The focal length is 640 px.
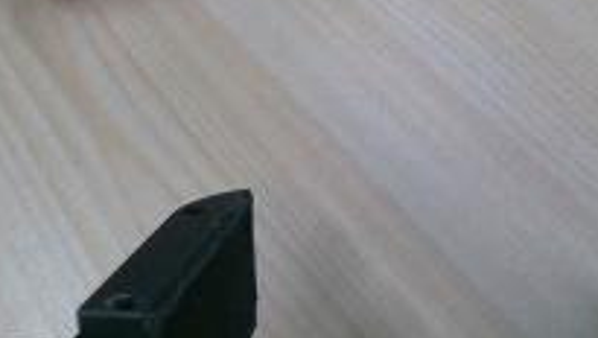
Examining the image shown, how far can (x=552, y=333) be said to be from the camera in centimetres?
11.1

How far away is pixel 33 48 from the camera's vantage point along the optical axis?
173mm

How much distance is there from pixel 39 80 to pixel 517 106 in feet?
0.379

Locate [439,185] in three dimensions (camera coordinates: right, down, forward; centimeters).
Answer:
(3.0, 0.3, 13.1)

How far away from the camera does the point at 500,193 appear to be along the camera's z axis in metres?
0.127

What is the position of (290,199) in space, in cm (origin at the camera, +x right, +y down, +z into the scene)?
(-0.1, 0.7, 13.7)

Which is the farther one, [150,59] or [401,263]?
[150,59]

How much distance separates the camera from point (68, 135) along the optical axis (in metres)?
0.157

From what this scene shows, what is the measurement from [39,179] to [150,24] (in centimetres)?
4.7

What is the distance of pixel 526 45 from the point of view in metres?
0.142

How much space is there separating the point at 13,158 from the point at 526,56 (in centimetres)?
12.0

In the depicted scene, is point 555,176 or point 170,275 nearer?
point 170,275

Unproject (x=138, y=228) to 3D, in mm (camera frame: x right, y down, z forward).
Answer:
(-33, 13, 142)

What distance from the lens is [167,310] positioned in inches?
2.64

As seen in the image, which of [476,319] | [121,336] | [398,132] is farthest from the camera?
[398,132]

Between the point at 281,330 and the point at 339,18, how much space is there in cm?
7.7

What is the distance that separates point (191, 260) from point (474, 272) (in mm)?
65

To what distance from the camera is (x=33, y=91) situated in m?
0.166

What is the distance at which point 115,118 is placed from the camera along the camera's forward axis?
0.515ft

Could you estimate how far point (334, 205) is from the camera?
0.134m

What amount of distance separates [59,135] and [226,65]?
4.2 centimetres

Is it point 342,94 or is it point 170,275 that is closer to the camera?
point 170,275

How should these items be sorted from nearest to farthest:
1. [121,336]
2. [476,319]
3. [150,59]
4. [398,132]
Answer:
[121,336] < [476,319] < [398,132] < [150,59]
